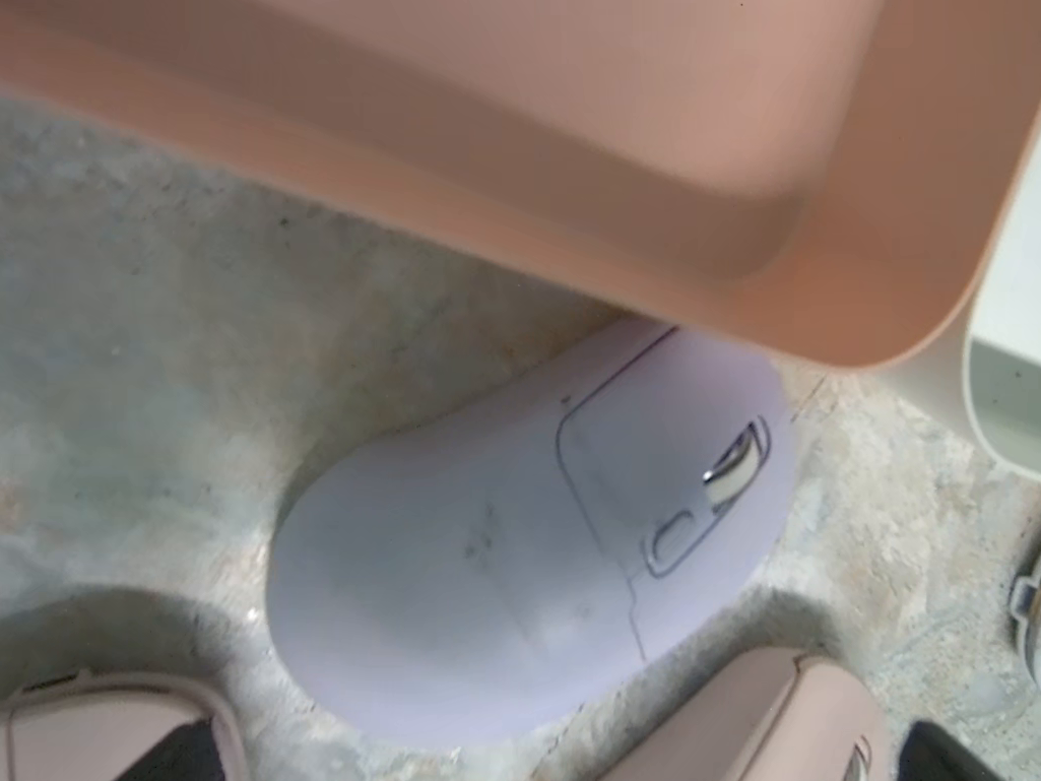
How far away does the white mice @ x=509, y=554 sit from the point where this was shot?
Looks like 114 millimetres.
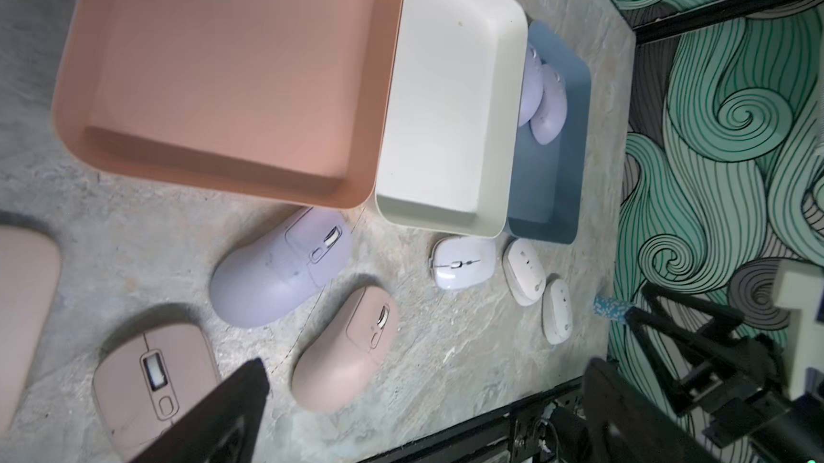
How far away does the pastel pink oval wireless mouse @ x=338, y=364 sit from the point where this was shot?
Looks like 265 millimetres.
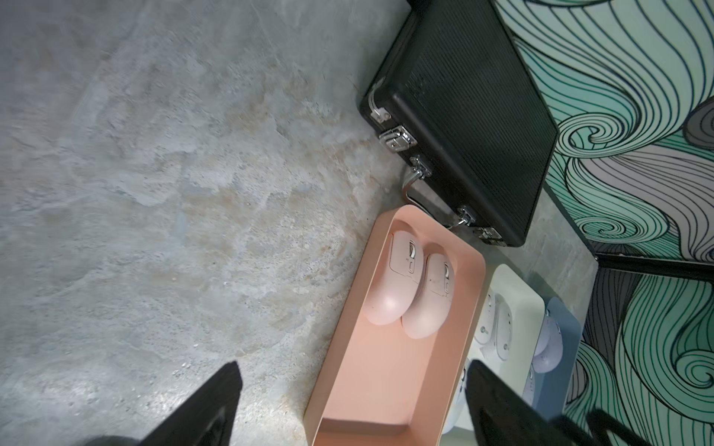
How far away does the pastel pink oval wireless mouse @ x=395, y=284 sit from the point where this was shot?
Looks like 285 millimetres.
